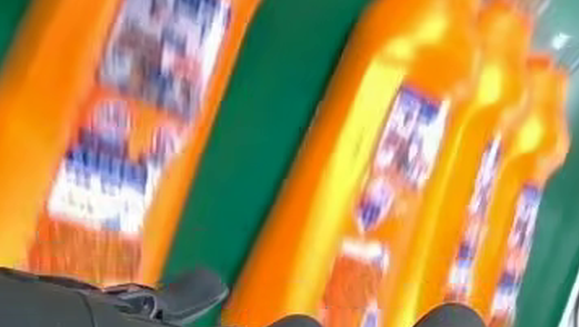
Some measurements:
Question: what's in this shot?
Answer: A blurry close-up of several orange plastic bottles with printed labels over a green surface, with dark gripper parts along the bottom edge.

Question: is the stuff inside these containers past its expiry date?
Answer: Can't tell that from the photo.

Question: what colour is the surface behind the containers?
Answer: It's green.

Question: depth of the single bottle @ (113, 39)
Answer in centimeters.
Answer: about 24.2 centimeters

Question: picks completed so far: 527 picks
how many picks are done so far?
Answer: 527 picks are done so far.

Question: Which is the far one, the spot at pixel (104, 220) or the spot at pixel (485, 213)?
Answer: the spot at pixel (485, 213)

